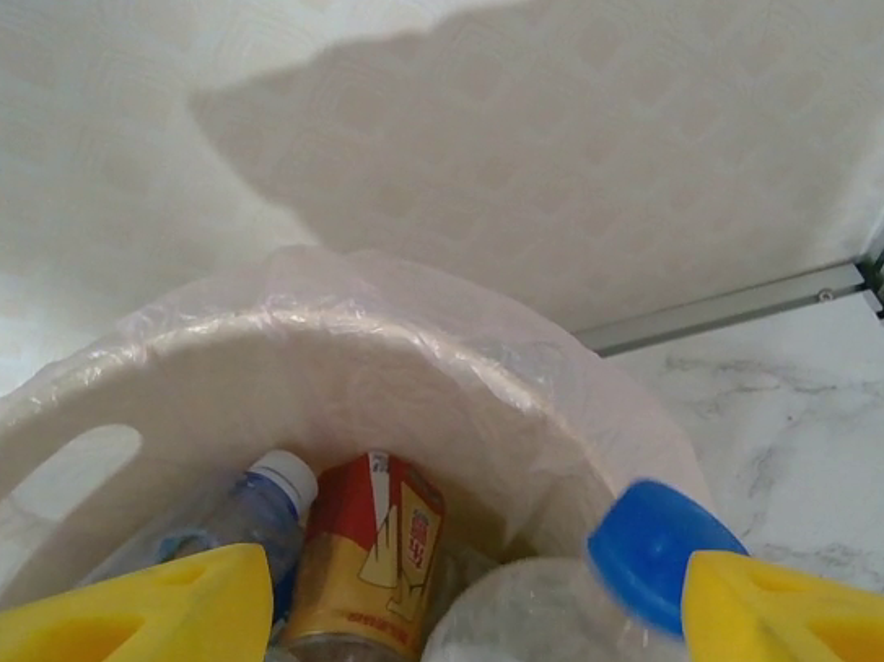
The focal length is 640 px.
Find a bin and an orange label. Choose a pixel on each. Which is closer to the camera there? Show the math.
Bin: pixel (328, 355), depth ≈ 23.7 cm
Orange label: pixel (373, 526), depth ≈ 27.7 cm
Comparison: 23.7 < 27.7
Closer to the camera: bin
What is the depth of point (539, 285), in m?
0.49
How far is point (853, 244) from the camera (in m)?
0.53
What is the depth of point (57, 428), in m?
0.23
